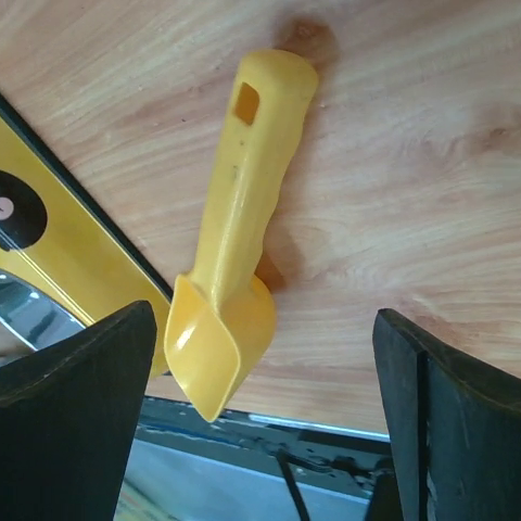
Q: Left or right: which way must the jaws travel to line up with the yellow scoop @ x=223, y=308?
A: Left.
Q: Suppose you drive the end effector forward by 6 cm. Would you still come up short of the yellow scoop @ x=223, y=308? Yes or no?
A: No.
